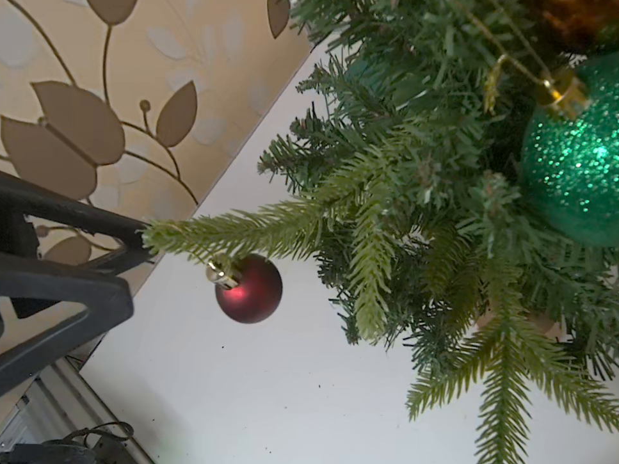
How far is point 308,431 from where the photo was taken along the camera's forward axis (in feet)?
1.457

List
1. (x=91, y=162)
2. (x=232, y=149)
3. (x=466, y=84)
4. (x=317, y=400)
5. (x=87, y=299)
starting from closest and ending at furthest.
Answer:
(x=466, y=84)
(x=87, y=299)
(x=317, y=400)
(x=91, y=162)
(x=232, y=149)

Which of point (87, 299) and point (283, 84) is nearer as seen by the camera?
point (87, 299)

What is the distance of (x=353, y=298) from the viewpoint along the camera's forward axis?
178 mm

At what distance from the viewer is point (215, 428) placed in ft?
1.648

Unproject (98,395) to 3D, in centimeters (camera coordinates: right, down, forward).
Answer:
(-29.9, 22.1, 62.6)

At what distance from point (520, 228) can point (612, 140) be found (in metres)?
0.036

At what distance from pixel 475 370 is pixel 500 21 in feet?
0.555

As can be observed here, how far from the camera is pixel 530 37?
12.5 centimetres

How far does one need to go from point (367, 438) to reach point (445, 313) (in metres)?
0.232

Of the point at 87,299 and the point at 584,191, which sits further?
the point at 87,299

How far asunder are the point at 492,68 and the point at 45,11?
659mm

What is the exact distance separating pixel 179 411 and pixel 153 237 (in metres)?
0.447

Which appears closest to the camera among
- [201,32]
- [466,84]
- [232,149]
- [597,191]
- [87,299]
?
[597,191]

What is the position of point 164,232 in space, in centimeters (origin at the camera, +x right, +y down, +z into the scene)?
(-5.1, 0.1, 16.1)

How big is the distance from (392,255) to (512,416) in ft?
0.346

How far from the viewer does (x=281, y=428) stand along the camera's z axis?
0.462 metres

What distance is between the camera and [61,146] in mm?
655

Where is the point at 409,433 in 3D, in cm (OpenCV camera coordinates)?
(9.8, 18.3, 39.3)

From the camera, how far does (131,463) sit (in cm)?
52.5

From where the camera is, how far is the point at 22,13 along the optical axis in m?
0.595

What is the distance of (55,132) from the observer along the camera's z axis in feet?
2.121

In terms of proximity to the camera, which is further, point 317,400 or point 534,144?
point 317,400
